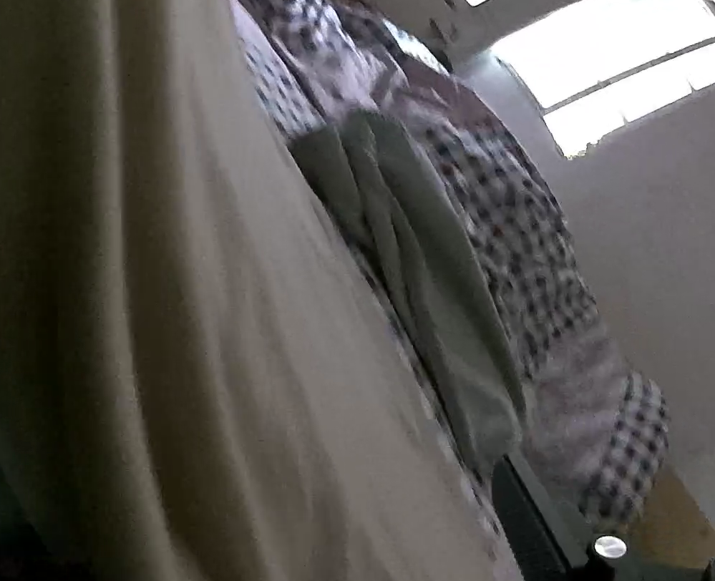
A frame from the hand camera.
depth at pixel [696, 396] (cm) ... 120
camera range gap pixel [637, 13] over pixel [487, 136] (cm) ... 24
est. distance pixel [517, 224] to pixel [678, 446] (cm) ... 111
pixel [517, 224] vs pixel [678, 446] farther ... pixel [678, 446]
